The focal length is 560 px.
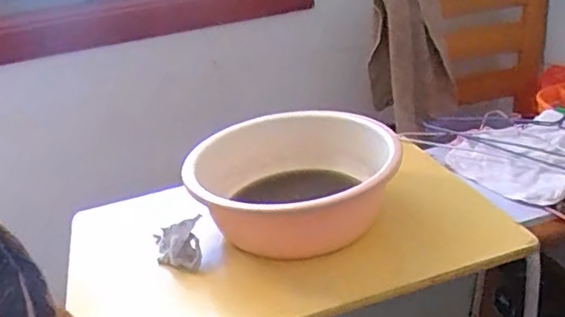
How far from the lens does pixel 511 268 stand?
1.334 meters

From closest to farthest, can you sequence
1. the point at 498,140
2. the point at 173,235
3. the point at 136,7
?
the point at 173,235 < the point at 498,140 < the point at 136,7

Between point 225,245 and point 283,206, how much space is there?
168 millimetres

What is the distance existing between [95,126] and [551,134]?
3.435ft

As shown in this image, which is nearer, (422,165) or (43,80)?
(422,165)

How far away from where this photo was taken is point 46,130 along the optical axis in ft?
4.737

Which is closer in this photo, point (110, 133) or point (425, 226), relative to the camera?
point (425, 226)

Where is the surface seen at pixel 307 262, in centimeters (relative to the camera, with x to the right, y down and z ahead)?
(3.4, 13.8, 73.9)

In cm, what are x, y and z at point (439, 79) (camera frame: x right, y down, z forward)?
(45.5, -22.8, 162.0)

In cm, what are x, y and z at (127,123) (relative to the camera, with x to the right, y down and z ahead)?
(-37.4, -8.4, 136.1)

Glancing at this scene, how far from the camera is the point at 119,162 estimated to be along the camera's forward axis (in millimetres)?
1381

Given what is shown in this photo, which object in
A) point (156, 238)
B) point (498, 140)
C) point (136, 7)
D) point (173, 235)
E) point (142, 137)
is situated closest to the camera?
point (173, 235)

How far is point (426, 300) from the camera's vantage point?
2.451 feet

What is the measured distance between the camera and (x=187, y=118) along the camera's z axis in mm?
1302

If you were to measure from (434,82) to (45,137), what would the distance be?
1.077 metres

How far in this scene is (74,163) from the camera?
142.2 centimetres

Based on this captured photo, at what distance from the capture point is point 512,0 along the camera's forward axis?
1.300 meters

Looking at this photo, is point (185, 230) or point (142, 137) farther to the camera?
point (142, 137)

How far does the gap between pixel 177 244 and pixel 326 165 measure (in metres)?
0.274

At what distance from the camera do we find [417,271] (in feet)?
2.216

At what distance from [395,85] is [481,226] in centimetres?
74.4

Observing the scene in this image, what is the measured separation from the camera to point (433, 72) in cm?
160.0

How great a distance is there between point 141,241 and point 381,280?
0.384 meters
